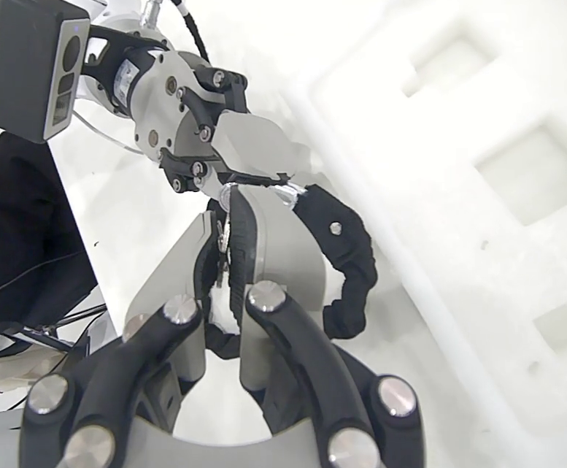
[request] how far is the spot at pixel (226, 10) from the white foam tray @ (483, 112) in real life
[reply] Close to 28.6 cm.
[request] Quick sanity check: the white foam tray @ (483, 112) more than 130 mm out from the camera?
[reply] yes
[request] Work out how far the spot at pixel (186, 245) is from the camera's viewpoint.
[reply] Close to 10.8 cm.
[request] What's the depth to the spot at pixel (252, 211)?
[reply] 11.0 cm from the camera.
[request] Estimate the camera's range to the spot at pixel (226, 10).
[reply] Roughly 35.9 cm from the viewpoint.
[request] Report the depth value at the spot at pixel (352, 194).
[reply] Close to 25.4 cm.
